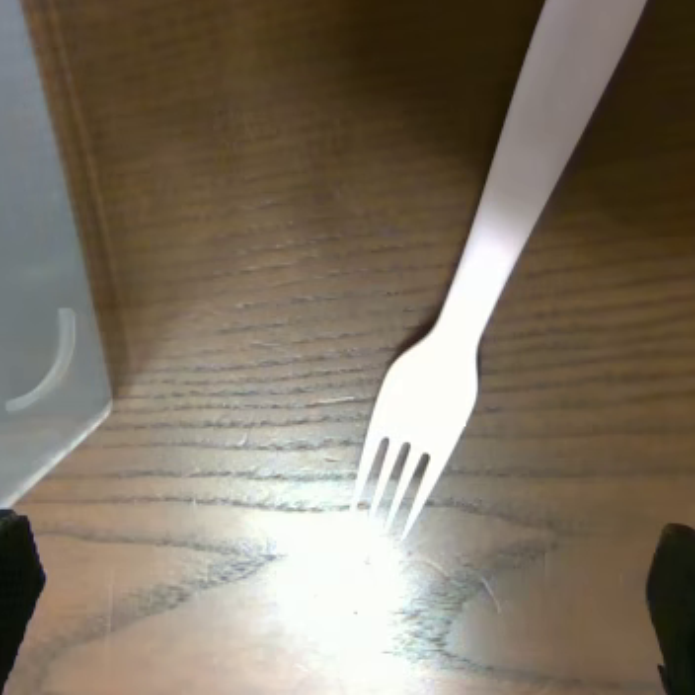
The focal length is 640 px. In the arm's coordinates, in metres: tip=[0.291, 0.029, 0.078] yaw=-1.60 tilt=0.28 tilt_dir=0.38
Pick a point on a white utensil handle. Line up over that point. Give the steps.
White utensil handle: pixel (591, 12)
Where the gripper would land: (369, 406)
Offset right in the image ≈ 0.051 m
Offset up in the image ≈ 0.101 m
Image right, in the arm's axes = (cos(yaw), sin(yaw)) = (cos(-1.60), sin(-1.60)) = (-0.029, -1.000)
Image up, in the arm's axes = (-sin(yaw), cos(yaw)) = (1.000, -0.029)
Move = offset right · image right + offset up · image up = 0.051 · (-0.029, -1.000) + 0.101 · (1.000, -0.029) = (0.100, -0.054) m
Goal = tip + move = (0.291, 0.029) + (0.100, -0.054) = (0.391, -0.025) m
Length of the move = √(0.100² + (-0.054)²) = 0.114 m
Lined up before the move (within 0.02 m)? 0.114 ≥ 0.02, so no
